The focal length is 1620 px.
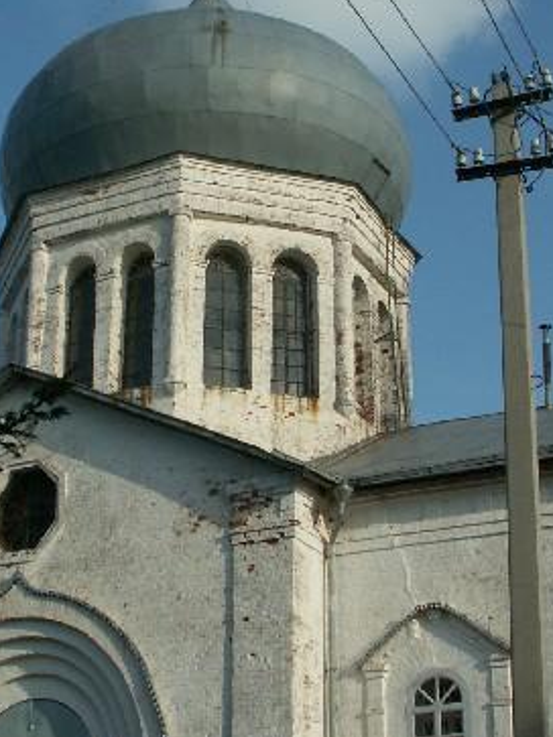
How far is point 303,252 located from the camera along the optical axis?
1948 cm

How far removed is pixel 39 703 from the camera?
1588 cm

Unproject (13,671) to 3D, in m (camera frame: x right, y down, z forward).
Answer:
(-2.63, 3.03, 16.04)

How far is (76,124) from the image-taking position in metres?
19.9

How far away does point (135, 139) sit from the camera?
64.5 feet

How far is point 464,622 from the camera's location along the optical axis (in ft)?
47.7

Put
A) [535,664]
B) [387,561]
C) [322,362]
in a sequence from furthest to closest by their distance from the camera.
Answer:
[322,362] > [387,561] > [535,664]

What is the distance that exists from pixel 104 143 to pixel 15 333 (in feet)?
9.55

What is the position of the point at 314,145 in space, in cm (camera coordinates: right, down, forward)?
(46, -274, 1985)

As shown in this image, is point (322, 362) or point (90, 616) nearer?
point (90, 616)

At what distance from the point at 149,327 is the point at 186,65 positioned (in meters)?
3.28

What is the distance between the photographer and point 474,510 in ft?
48.9

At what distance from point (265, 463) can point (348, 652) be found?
74.9 inches

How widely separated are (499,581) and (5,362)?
28.5 ft

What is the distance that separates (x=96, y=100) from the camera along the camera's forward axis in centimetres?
1984

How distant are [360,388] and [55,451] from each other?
4534 millimetres

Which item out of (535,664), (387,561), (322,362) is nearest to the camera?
(535,664)

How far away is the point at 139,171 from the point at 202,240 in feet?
4.07

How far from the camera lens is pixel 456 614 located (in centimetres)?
1458

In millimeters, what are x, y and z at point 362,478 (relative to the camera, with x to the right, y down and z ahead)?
(815, 1038, 15340)

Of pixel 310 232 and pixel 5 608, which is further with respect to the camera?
pixel 310 232

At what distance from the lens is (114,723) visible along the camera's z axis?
15217mm

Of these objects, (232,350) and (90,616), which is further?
(232,350)
